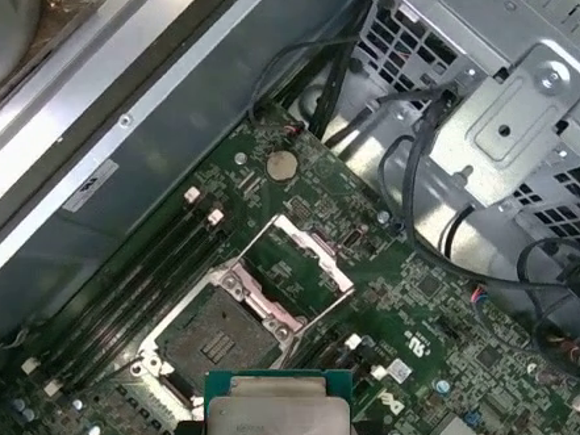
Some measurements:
Operator: Estimate the camera's range to the motherboard at pixel (422, 356). Tell me briefly.
Robot: About 0.338 m from the camera.
Operator: Report the depth value at the spot at pixel (249, 96). Tell me briefly.
Robot: The depth is 0.326 m.
Operator: hey which is further back, the spot at pixel (76, 276) or the spot at pixel (155, 95)
Tell me briefly.
Robot: The spot at pixel (76, 276) lies farther out.
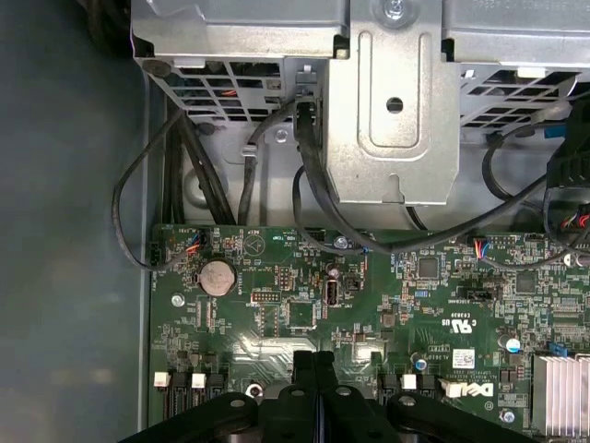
Operator: Estimate the camera's range to the spot at pixel (184, 216). Tell me briefly.
Robot: About 0.231 m from the camera.
Operator: Report the depth value at the metal drive cage at pixel (393, 102). Tell me briefly.
Robot: The depth is 0.137 m.
Operator: hey which is further back, the spot at pixel (247, 65) or the spot at pixel (501, 300)
Tell me briefly.
Robot: The spot at pixel (501, 300) lies farther out.
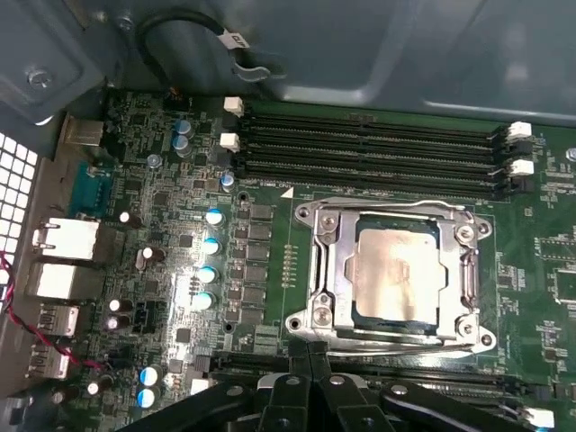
Operator: Estimate the camera's range to the cover at pixel (332, 261). Tell me briefly.
Robot: About 0.175 m from the camera.
Operator: Report the depth value at the cpu at pixel (397, 274). Tell me briefly.
Robot: The depth is 0.172 m.
